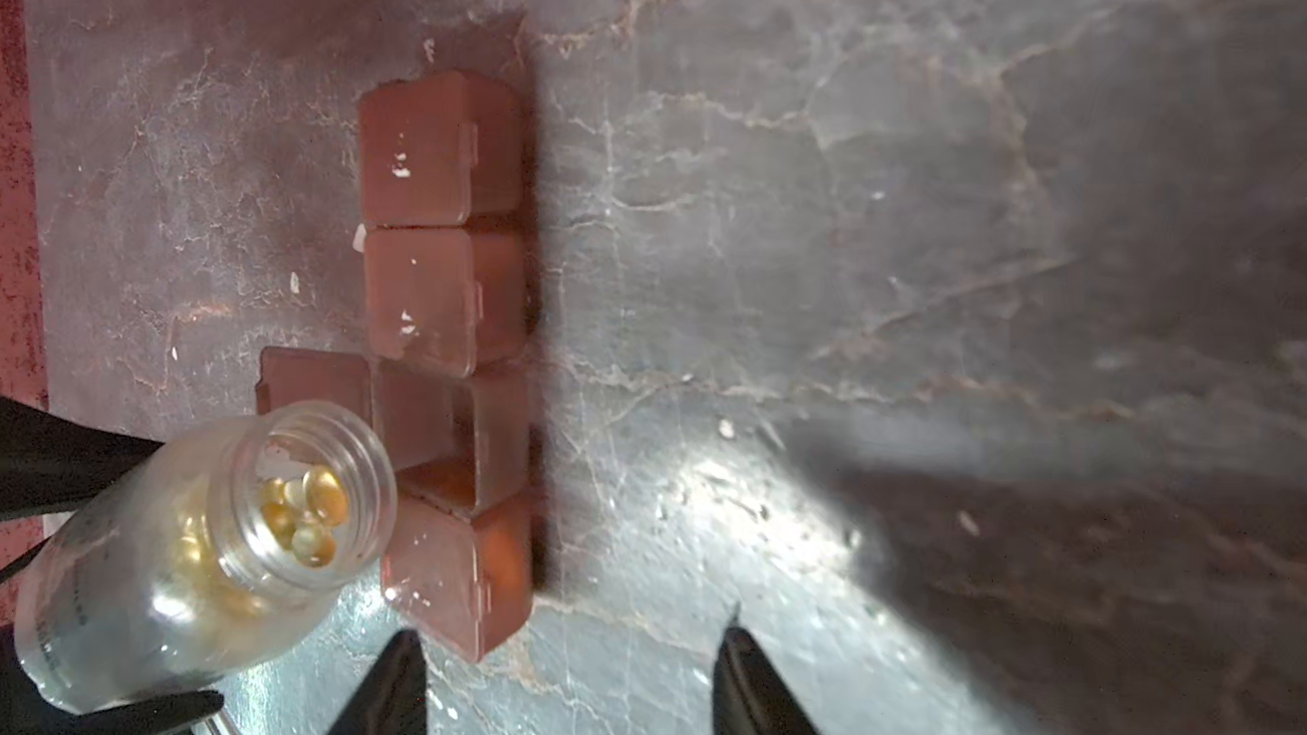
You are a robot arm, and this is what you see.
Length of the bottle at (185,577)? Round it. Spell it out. Nine centimetres.
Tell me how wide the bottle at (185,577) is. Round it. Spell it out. Five centimetres.
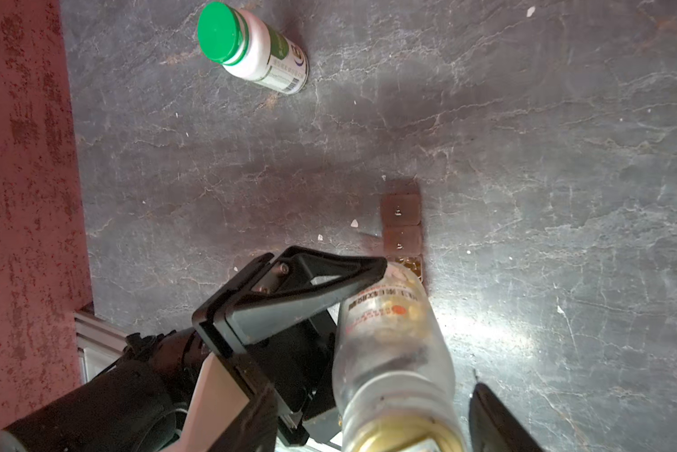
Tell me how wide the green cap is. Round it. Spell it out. Four centimetres.
